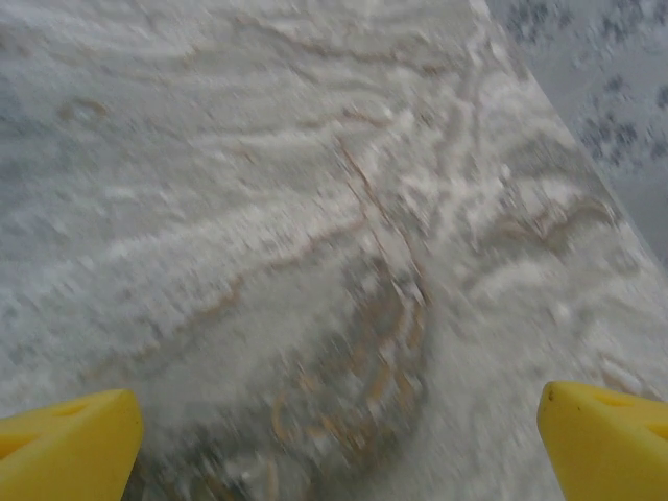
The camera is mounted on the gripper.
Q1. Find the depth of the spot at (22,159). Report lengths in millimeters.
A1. 132 mm.

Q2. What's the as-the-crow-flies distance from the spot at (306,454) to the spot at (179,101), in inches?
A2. 5.3 in.

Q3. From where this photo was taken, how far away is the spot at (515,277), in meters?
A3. 0.171 m.

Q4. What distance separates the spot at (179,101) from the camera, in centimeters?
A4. 15.8 cm.

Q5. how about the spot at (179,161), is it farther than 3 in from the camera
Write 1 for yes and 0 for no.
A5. 1

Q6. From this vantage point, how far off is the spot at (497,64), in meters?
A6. 0.230 m.

